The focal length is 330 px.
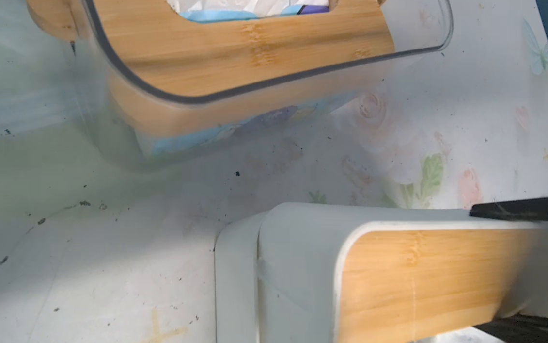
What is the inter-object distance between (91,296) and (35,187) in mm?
60

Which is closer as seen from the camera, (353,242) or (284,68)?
(353,242)

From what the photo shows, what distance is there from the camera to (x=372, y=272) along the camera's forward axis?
114 mm

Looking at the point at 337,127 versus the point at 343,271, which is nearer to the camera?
the point at 343,271

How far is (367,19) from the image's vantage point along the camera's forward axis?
199 mm

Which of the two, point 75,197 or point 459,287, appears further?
point 75,197

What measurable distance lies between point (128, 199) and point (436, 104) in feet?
1.04

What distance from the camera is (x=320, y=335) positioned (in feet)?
0.35

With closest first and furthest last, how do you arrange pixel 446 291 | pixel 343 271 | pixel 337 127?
1. pixel 343 271
2. pixel 446 291
3. pixel 337 127

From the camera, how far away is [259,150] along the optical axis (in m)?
0.23

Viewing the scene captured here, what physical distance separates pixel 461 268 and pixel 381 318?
0.04 meters

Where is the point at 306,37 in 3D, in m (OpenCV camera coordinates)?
(0.016, -0.065, 0.173)

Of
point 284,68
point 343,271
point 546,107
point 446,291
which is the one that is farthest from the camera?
point 546,107

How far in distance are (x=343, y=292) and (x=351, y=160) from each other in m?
0.18

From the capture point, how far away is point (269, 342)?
13.4 cm

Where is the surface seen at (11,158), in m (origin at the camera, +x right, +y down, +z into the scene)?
(-0.134, -0.006, 0.163)

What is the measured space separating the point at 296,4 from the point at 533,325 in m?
0.18

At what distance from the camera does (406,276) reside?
0.12 meters

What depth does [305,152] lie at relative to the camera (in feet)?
0.83

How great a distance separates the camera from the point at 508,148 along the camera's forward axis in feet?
1.36

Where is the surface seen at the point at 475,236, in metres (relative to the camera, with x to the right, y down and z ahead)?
(0.084, 0.026, 0.138)

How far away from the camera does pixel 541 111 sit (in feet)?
1.59

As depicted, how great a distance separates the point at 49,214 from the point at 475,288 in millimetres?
207
